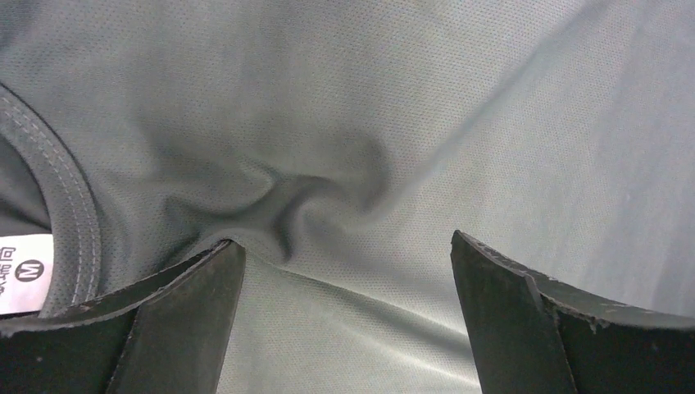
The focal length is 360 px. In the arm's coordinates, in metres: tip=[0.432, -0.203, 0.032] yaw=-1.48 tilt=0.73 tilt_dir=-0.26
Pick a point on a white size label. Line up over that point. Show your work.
White size label: at (24, 249)
Where the gripper would land: (336, 226)
Error right in the picture: about -0.121 m
Error up in the picture: about 0.000 m
Picture right, in the arm's axes = (cos(yaw), sin(yaw)) = (cos(-1.48), sin(-1.48)) = (0.091, -0.996)
Picture up, in the arm's axes = (-sin(yaw), cos(yaw)) = (0.996, 0.091)
Move = error right * picture right + error up * picture up = -0.121 * (0.091, -0.996) + 0.000 * (0.996, 0.091) = (-0.011, 0.121) m
Goal = tip + move = (0.432, -0.203) + (-0.011, 0.121) = (0.421, -0.082) m
Distance to move = sqrt((-0.011)^2 + 0.121^2) = 0.121 m
Lined up to begin with (within 0.02 m)? 0.121 >= 0.02, so no
